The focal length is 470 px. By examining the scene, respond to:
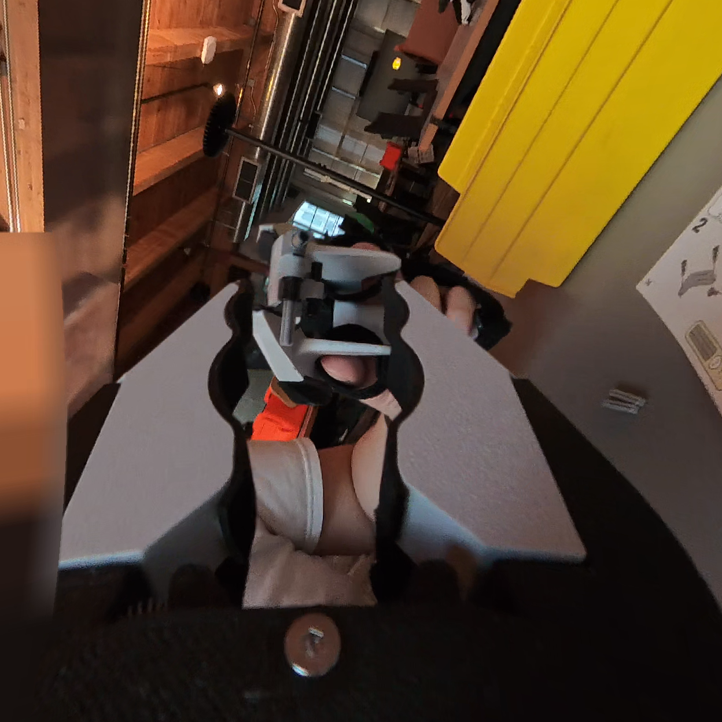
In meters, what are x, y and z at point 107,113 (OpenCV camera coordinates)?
(-1.546, -1.521, 2.589)

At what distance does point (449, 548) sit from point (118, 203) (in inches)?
138.60

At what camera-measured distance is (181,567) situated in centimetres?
6.5

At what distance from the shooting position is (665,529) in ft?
0.237

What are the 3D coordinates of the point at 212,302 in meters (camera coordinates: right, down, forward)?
(-0.038, -0.016, 0.115)

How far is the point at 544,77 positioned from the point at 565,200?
8.0 centimetres

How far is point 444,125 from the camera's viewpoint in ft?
4.677

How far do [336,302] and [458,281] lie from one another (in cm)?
7.0

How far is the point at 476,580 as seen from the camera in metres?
0.069

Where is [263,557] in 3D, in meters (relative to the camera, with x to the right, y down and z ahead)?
(-0.080, 0.155, 0.384)

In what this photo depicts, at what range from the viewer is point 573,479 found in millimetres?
78

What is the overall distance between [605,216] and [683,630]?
1.054 ft

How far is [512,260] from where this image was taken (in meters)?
0.348

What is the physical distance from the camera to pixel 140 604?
0.065 m

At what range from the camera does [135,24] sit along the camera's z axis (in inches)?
89.62

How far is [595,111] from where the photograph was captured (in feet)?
0.929

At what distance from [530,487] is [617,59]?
0.974 feet
